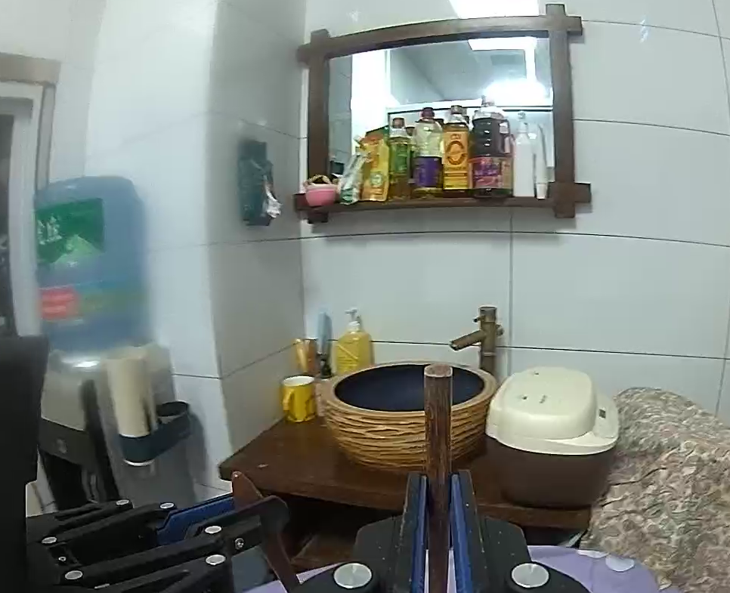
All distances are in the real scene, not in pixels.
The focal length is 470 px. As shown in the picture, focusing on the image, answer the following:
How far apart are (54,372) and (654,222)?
4.740 ft

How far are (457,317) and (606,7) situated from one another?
0.961 meters

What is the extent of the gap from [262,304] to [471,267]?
539 millimetres

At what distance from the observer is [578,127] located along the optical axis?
40.42 inches

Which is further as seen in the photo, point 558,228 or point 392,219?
point 392,219

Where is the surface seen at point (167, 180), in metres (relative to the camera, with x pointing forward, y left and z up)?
(0.998, 0.464, 0.281)

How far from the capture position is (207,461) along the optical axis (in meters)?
1.064

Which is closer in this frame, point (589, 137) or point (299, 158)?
point (589, 137)

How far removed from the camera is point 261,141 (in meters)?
1.139

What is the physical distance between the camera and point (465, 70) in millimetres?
1121

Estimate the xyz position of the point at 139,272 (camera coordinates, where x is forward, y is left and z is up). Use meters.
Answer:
(1.031, 0.545, 0.074)

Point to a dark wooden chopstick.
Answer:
(436, 560)

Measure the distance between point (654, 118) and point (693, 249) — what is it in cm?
35.1

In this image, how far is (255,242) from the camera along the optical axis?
3.751 feet

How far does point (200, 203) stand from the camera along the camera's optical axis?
97.0 centimetres

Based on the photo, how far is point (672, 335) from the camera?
989 millimetres

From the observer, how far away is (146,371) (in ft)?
2.882
